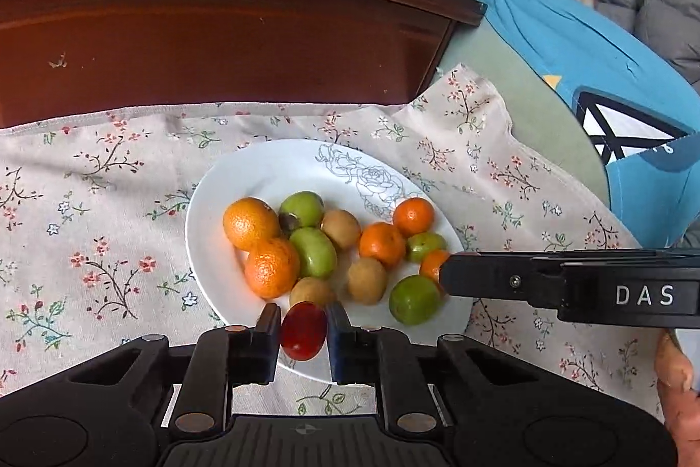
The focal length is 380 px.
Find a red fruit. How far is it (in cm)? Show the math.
Location: (304, 331)
Endpoints: (302, 361), (305, 301)
Span in pixels = √((305 - 302)² + (361 - 301)²) = 60 px
True span ≈ 2.3 cm
Distance = focal length × true span / span in pixels = 380 × 2.3 / 60 = 14.6 cm
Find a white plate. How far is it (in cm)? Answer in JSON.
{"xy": [254, 170], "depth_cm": 27.9}
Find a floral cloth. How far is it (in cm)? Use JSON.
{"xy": [26, 225], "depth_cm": 20.2}
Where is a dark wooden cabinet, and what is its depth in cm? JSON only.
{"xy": [204, 37], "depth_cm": 26.1}
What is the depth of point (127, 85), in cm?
26.1
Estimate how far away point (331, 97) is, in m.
0.368
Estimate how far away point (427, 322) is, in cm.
22.8
